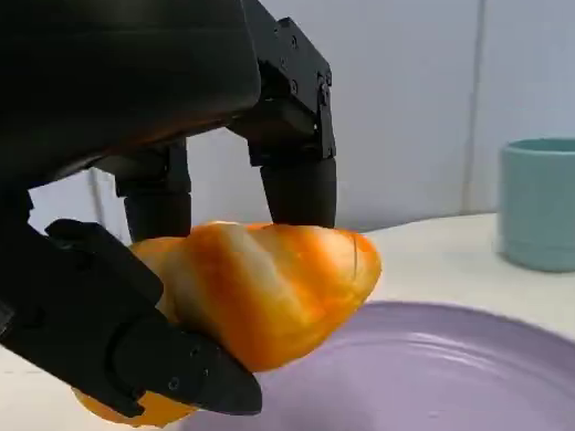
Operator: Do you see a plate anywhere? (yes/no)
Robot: yes
